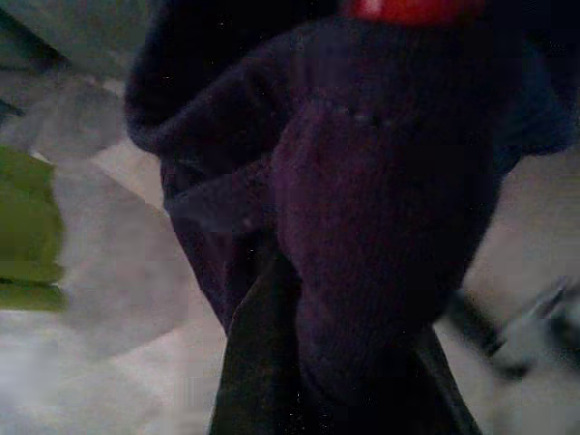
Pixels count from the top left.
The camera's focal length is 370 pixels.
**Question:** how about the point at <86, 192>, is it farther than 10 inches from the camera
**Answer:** Yes.

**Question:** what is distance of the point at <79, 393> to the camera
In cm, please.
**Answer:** 72.4 centimetres.

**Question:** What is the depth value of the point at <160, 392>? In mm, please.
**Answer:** 697 millimetres.

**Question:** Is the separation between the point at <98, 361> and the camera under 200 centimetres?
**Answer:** Yes.

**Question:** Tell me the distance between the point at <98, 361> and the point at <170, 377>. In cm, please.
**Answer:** 16.1 centimetres.

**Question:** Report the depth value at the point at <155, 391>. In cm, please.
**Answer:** 69.9 centimetres.

